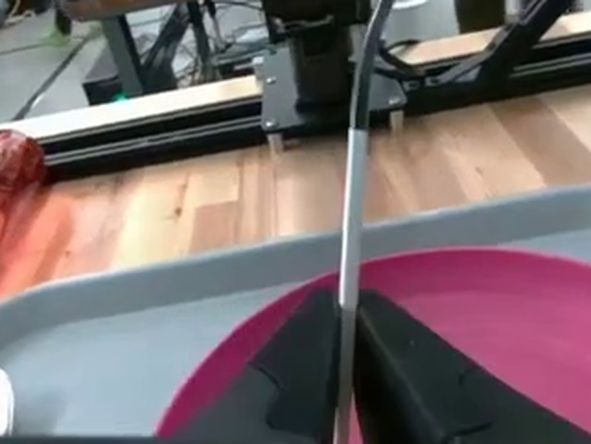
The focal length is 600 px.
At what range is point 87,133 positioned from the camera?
592 millimetres

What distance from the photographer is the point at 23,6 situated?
4.841 m

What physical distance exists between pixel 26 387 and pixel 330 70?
33.4 cm

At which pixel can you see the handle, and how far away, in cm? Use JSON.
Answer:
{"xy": [345, 299], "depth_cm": 10.0}

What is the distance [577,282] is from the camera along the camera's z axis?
28.5cm

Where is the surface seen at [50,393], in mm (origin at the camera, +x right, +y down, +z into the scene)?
(-135, 94, 328)

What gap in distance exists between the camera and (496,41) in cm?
50.0

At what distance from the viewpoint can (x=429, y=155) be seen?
465 millimetres

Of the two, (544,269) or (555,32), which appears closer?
(544,269)

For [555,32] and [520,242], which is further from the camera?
[555,32]

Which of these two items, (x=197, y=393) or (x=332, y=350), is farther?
(x=197, y=393)

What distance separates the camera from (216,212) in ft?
1.502

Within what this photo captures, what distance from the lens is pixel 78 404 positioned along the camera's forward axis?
318 mm

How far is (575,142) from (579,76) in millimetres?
102

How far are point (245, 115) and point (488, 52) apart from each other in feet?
0.735

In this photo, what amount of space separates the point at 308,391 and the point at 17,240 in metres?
0.464

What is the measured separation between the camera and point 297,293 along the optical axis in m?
0.330

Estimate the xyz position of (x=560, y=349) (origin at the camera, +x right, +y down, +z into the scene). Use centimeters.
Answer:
(11.9, 5.7, 26.8)
